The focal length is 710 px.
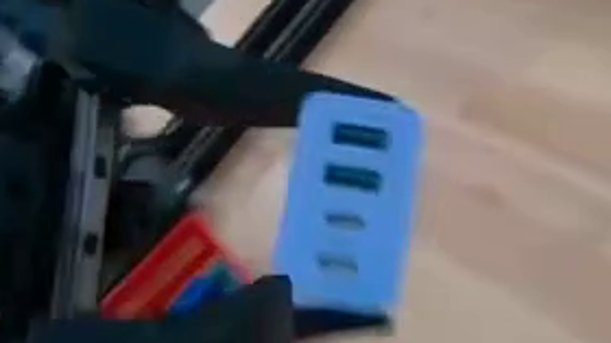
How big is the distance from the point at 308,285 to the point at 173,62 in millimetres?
66

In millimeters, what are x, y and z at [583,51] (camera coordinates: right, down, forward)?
(202, -88, 491)

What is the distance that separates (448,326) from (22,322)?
0.302 metres

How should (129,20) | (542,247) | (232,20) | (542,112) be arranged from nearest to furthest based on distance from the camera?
(129,20), (542,247), (542,112), (232,20)

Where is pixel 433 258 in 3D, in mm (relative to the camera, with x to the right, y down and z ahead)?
(87, 59, 472)

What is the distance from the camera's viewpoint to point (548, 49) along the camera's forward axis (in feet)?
1.674

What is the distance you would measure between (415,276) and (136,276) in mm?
208

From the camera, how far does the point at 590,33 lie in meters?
0.497

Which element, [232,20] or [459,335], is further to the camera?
[232,20]

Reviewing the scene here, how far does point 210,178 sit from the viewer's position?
65.0 centimetres

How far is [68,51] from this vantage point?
7.19 inches

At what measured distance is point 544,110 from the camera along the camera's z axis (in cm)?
48.3

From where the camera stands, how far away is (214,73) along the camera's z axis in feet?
0.597

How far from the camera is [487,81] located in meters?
0.527

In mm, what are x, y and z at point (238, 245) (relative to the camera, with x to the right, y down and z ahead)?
(-50, 59, 585)

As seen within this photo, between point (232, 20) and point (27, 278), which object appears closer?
point (27, 278)

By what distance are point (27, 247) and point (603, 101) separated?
1.267 ft

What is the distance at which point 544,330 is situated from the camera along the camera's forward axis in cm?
39.9

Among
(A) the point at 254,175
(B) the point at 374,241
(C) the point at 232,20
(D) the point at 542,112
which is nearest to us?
(B) the point at 374,241

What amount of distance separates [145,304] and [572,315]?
30.8cm

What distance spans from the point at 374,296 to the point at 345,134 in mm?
37

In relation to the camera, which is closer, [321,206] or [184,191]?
[321,206]

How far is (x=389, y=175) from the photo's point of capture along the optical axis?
0.531 feet
